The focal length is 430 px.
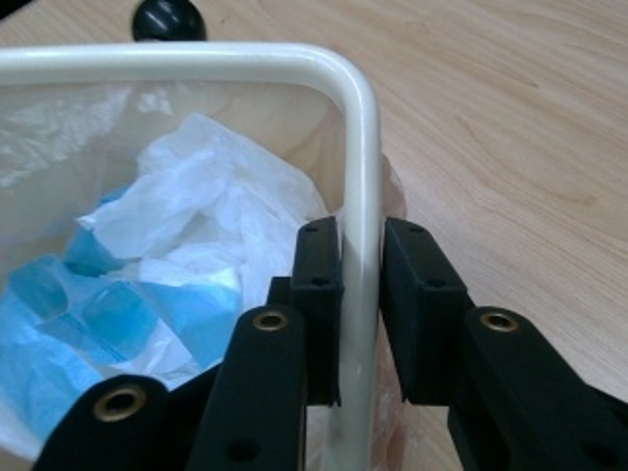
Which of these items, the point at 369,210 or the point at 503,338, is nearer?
the point at 503,338

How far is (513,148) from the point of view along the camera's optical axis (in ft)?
0.904

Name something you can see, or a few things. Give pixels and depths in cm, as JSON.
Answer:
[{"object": "bin", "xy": [364, 148], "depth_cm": 10.2}]

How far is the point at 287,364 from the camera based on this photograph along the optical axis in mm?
61

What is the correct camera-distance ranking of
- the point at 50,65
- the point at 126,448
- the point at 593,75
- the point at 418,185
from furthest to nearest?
the point at 593,75 > the point at 418,185 > the point at 50,65 > the point at 126,448

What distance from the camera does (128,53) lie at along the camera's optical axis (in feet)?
0.416

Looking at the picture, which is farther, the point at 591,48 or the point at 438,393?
the point at 591,48

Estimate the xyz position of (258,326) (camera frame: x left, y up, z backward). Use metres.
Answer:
(0.009, -0.015, -0.070)

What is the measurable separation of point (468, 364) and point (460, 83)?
11.04 inches

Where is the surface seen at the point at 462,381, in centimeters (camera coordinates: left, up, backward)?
(-2.5, -2.5, -7.3)

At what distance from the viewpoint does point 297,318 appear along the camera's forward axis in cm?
7.1

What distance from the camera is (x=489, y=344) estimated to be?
65 mm

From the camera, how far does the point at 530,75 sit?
0.300 metres

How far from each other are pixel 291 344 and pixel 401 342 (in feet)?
0.084

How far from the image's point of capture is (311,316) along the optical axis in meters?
0.076

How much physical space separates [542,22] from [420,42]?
9.3cm

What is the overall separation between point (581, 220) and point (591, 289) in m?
0.042

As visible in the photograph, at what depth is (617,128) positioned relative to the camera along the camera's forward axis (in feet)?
0.897
